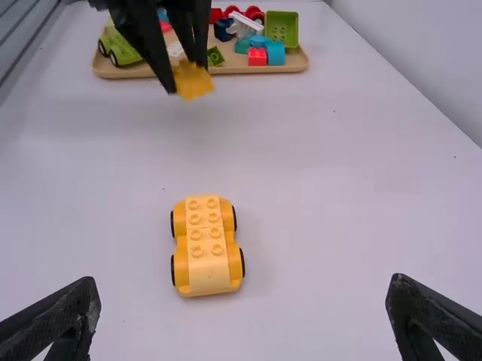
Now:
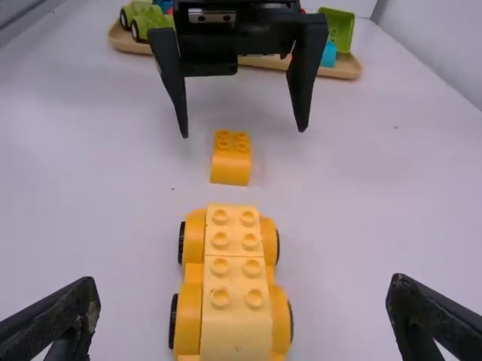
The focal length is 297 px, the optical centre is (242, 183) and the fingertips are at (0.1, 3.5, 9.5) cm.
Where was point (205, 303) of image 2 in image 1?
[188, 256]
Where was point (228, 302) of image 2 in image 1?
[201, 253]
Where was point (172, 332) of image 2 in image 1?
[173, 276]
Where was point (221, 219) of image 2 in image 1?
[194, 206]
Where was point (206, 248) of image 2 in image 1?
[187, 225]
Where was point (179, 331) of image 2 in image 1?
[177, 274]
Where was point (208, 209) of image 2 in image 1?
[186, 201]
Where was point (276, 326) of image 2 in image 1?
[231, 262]
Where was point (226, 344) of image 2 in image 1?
[203, 276]
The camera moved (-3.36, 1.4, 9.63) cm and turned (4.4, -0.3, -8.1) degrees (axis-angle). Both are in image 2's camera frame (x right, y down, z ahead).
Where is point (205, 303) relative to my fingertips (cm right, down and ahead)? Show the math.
In image 1: (188, 256)
Lens distortion: small
Corrected for the turn = (188, 256) rotated by (-4.4, 0.3, 8.1) degrees = (177, 272)
Disparity in y = 272 - 303 = -31 px
Pixels from centre = 272 - 183 = 89 px
Depth = (focal length * move down - pixels from centre * move ahead) / disparity = (297 * 1.4 - 89 * 9.63) / (-31) = (415.8 - 857.07) / (-31) = -441.27 / (-31) = 14.2 cm
Right of the camera = (x - centre x) * depth / focal length = (205 - 242) * 14.2 / 297 = -1.8 cm
Down from the camera = (y - centre y) * depth / focal length = (303 - 183) * 14.2 / 297 = 5.7 cm
Offset = (right, down, depth) - fingertips = (-1.8, 5.7, 14.2) - (0.1, 3.5, 9.5) = (-1.9, 2.2, 4.7) cm
If I closed now, would that point be between the fingertips? no
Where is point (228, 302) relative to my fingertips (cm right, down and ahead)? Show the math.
In image 1: (201, 253)
Lens distortion: small
Corrected for the turn = (201, 253) rotated by (-4.4, 0.3, 8.1) degrees = (190, 271)
Disparity in x = 190 - 228 = -38 px
Pixels from centre = 190 - 242 = -52 px
Depth = (focal length * move right - pixels from centre * move ahead) / disparity = (297 * (-3.36) - (-52) * 9.63) / (-38) = (-997.92 - (-500.76)) / (-38) = -497.16 / (-38) = 13.1 cm
Right of the camera = (x - centre x) * depth / focal length = (228 - 242) * 13.1 / 297 = -0.6 cm
Down from the camera = (y - centre y) * depth / focal length = (302 - 183) * 13.1 / 297 = 5.2 cm
Offset = (right, down, depth) - fingertips = (-0.6, 5.2, 13.1) - (0.1, 3.5, 9.5) = (-0.7, 1.7, 3.6) cm
If I closed now, would that point be between the fingertips? no
